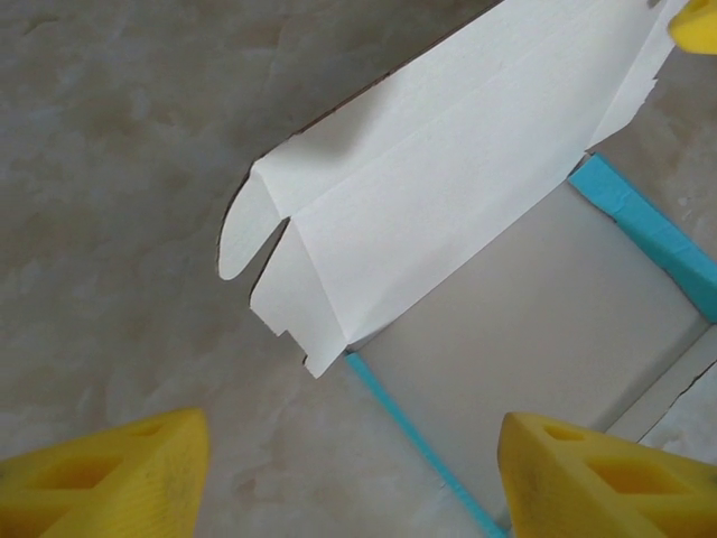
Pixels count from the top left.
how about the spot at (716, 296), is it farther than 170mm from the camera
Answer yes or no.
Yes

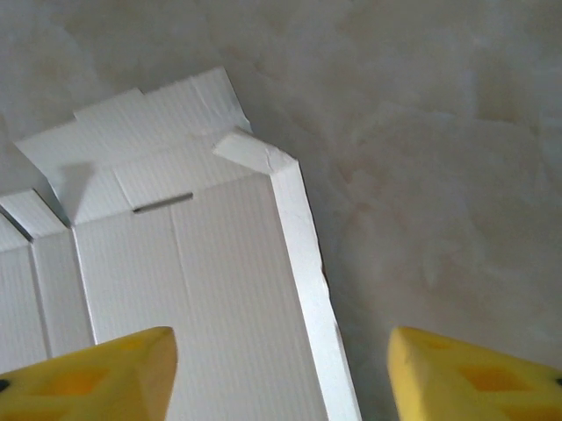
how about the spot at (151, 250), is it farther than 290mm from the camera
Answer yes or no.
No

